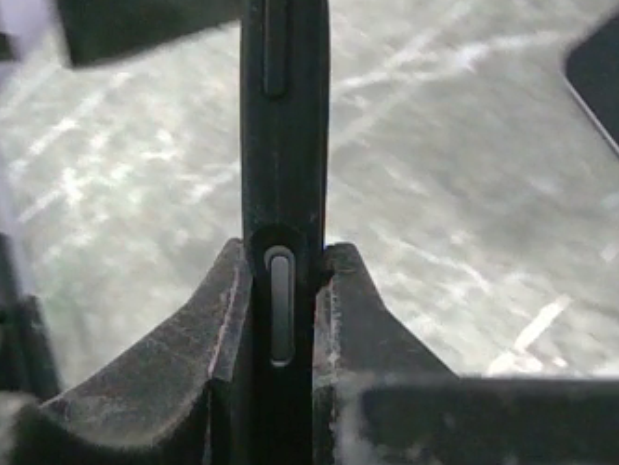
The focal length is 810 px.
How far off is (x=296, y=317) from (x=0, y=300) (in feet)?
1.367

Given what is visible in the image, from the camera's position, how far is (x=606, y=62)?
0.282 metres

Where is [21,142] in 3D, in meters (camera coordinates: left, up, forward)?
(0.209, 0.066, 0.587)

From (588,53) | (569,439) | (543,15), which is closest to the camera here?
(569,439)

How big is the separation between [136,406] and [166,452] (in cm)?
1.8

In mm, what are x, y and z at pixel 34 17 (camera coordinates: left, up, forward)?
(227, 178, 658)

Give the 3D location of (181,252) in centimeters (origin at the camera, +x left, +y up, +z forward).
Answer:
(6.4, -0.9, 41.2)

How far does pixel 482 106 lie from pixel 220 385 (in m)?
0.257

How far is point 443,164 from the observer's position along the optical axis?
322mm

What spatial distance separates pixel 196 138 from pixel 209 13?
22.4 cm

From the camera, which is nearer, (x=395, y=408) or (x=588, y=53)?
(x=395, y=408)

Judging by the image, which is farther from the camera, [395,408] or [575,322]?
[575,322]

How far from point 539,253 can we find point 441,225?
0.045m

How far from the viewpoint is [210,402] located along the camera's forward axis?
0.080 metres

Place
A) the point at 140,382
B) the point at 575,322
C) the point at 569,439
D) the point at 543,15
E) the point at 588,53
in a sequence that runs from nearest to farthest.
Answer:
the point at 569,439, the point at 140,382, the point at 575,322, the point at 588,53, the point at 543,15

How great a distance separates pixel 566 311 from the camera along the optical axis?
10.44 inches

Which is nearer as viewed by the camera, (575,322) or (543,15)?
(575,322)

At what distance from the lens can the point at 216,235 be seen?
1.311ft

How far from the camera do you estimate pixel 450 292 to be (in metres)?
0.297

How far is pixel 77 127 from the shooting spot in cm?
54.1

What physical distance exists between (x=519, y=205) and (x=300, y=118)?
0.192 m

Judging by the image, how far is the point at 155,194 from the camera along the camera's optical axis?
1.471 ft

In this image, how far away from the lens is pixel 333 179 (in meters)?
0.360
